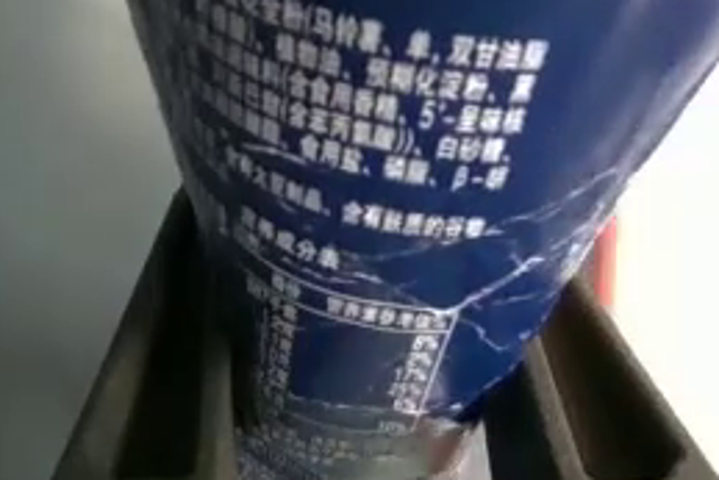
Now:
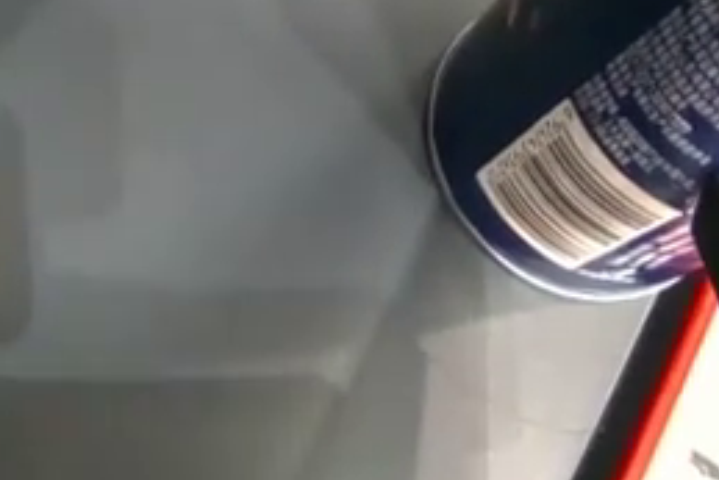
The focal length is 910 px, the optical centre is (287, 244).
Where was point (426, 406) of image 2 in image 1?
out of view
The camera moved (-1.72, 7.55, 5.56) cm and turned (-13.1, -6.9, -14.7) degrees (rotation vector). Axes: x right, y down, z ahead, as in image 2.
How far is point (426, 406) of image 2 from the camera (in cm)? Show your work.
In image 1: out of view, so can't triangulate
Depth by eye ≈ 16.3 cm
